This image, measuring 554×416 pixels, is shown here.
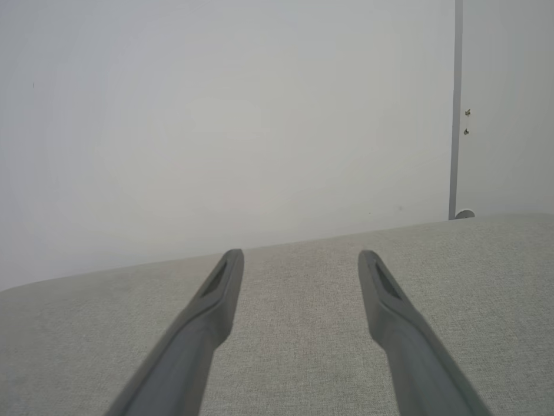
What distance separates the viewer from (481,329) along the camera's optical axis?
23.9 centimetres

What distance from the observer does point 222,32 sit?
0.499 metres

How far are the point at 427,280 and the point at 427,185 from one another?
320 mm

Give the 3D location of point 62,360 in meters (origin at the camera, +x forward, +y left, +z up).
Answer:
(0.327, 0.233, -0.166)

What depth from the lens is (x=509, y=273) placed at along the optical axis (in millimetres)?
290

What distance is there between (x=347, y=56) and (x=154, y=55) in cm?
33.7

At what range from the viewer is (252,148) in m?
0.577

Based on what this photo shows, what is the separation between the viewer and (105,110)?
572 mm

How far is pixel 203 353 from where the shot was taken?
78 millimetres

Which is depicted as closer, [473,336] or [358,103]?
[473,336]

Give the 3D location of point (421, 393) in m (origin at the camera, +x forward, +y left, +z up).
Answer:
(0.060, -0.031, -0.040)

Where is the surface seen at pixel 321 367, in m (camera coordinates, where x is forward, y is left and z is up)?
(0.243, -0.038, -0.134)

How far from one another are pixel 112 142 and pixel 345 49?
1.566ft

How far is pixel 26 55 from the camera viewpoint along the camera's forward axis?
54.3cm

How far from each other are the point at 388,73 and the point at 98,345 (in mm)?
577

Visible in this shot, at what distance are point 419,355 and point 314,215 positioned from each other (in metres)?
0.557

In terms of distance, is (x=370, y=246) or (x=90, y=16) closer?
(x=370, y=246)

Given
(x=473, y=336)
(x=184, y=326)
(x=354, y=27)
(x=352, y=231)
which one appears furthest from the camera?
(x=352, y=231)

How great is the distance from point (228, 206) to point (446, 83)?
476 millimetres

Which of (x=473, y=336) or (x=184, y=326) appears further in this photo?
(x=473, y=336)

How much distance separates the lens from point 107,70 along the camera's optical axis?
54.1 cm

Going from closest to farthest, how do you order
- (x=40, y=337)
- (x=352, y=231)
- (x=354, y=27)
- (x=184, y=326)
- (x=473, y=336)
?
(x=184, y=326) → (x=473, y=336) → (x=40, y=337) → (x=354, y=27) → (x=352, y=231)

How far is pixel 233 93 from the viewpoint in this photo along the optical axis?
53.9cm
